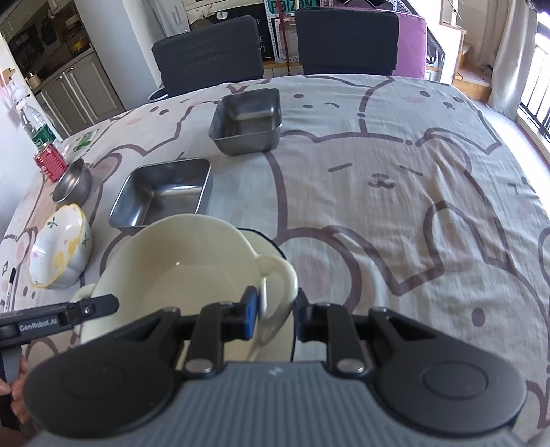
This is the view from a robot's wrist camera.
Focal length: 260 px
The estimated depth of the cream two-handled bowl @ (185,271) from the camera is 199 millimetres.
The rectangular steel tray @ (165,192) is at a depth of 351 millimetres.
In this photo, of the patterned tablecloth @ (395,192) and the square steel tray @ (247,120), the more distant one is the square steel tray.
Of point (440,86) and the lemon-patterned bowl @ (58,254), the more remote from the camera is point (440,86).
Given point (233,139) and point (344,320), the farther one from the lens is point (233,139).
The direct distance between the patterned tablecloth @ (395,192) and the lemon-patterned bowl @ (58,254) works out to 525 millimetres.
